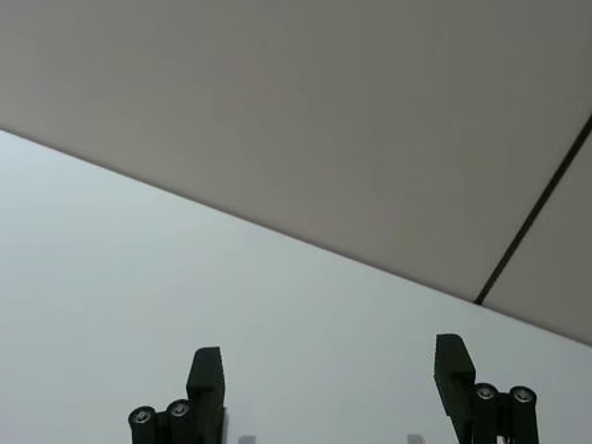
Query: Between the surface at (32, 107) and the surface at (455, 354), which is at greater depth?
A. the surface at (32, 107)
B. the surface at (455, 354)
Result: A.
Query: Tell me how far it is between the surface at (68, 77) and the surface at (472, 45).
A. 17 centimeters
B. 56 centimeters
C. 26 centimeters
D. 38 centimeters
Result: C.
Query: Depth of the surface at (204, 101) from the viewer?
A. 246 centimeters
B. 31 centimeters
C. 62 centimeters
D. 123 centimeters
Result: B.
Query: Which one is less deep in the scene, the surface at (564, 131) or the surface at (68, 77)?
A. the surface at (564, 131)
B. the surface at (68, 77)
Result: A.
Query: Quick one: depth of the surface at (472, 45)?
A. 22 centimeters
B. 39 centimeters
Result: A.
Query: Tell me the distance between the camera and the surface at (183, 378).
A. 29 centimeters
B. 54 centimeters
Result: A.
Query: Judging from the image, how far is the surface at (204, 101) from the surface at (455, 354)?
A. 21 centimeters
B. 5 centimeters
C. 13 centimeters
D. 8 centimeters
Result: A.
